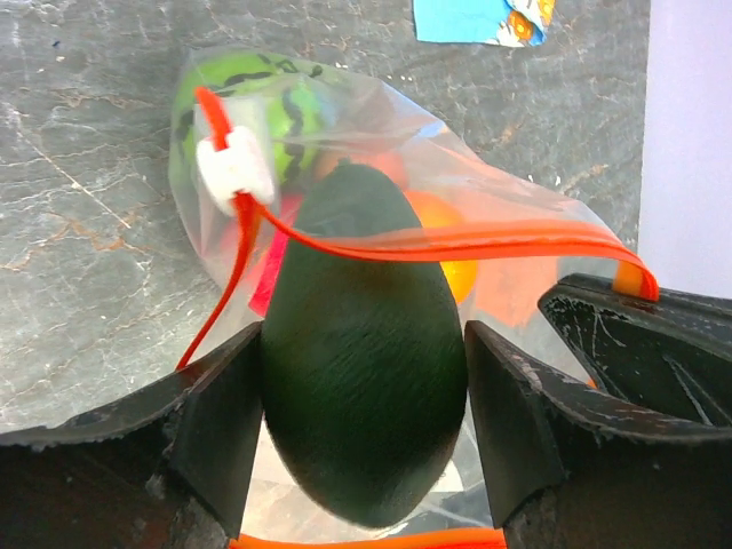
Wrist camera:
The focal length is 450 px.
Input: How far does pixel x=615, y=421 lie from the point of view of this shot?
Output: Approx. 7.2 cm
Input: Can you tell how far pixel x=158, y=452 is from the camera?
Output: Approx. 7.2 cm
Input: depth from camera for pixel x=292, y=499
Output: Approx. 36.0 cm
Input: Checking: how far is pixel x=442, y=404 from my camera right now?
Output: Approx. 11.9 cm
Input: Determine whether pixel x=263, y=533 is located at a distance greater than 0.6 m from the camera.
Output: No
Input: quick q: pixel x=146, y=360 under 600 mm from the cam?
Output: Yes
